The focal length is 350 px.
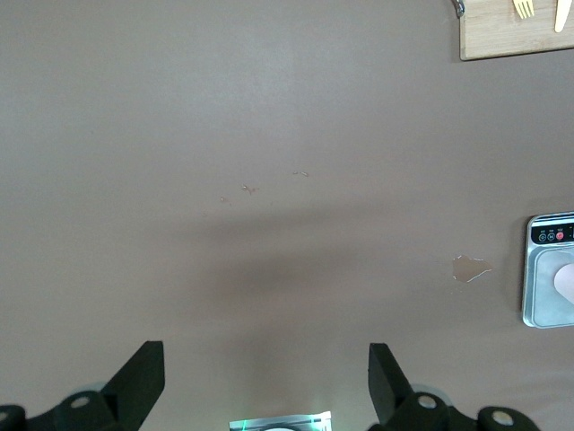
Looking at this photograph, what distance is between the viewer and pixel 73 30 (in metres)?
0.493

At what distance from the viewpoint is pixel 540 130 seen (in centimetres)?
54.6

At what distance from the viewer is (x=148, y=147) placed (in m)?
0.535

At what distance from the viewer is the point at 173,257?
1.893 feet

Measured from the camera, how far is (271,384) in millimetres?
639

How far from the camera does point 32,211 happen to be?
55.2 centimetres

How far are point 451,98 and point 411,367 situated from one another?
47.3 cm

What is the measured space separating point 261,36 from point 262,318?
0.451 meters

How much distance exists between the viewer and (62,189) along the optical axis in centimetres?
54.5

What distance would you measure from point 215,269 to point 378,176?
12.12 inches

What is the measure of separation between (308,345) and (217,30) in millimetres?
531

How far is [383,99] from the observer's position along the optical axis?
52.9cm

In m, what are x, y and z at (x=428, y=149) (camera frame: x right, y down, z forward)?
(0.219, -0.111, 0.548)

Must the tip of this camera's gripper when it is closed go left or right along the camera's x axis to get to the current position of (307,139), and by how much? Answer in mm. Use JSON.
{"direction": "right", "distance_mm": 37}

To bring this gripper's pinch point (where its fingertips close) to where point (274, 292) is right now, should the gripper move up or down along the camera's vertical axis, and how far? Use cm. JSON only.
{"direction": "down", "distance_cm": 6.2}

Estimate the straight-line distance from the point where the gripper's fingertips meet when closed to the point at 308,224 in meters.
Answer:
0.412

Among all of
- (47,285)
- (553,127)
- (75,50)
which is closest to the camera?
(75,50)

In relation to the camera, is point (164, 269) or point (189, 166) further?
point (164, 269)

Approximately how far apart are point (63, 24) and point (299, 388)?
27.47 inches

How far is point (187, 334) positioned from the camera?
0.610 metres

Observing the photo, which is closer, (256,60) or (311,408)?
(256,60)

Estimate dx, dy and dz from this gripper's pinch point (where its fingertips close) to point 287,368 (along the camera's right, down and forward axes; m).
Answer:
(0.006, 0.209, 0.468)

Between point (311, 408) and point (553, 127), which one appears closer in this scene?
point (553, 127)

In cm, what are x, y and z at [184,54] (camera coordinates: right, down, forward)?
(-15.4, -24.1, 50.5)

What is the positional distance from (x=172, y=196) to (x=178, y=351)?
0.919 ft

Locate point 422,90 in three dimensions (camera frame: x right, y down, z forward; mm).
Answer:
(203, -197, 527)

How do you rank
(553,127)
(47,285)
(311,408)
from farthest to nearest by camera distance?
(311,408)
(47,285)
(553,127)
